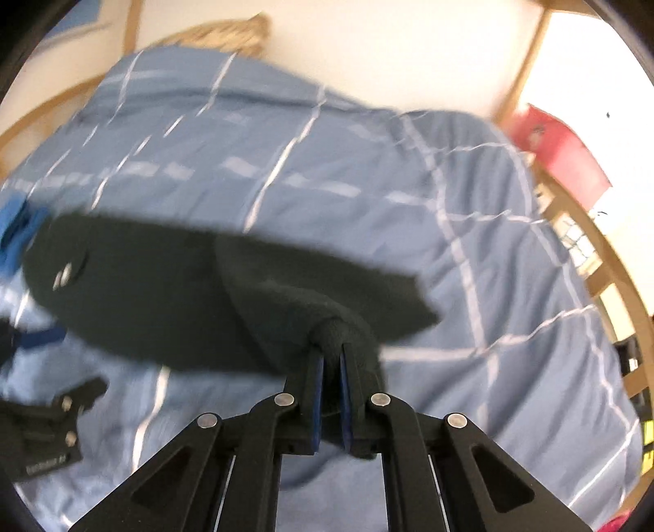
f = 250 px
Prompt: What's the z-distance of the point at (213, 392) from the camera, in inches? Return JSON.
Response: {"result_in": 7.3}

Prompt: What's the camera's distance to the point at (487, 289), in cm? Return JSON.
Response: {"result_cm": 33.8}

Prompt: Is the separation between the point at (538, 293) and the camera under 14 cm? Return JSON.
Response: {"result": false}

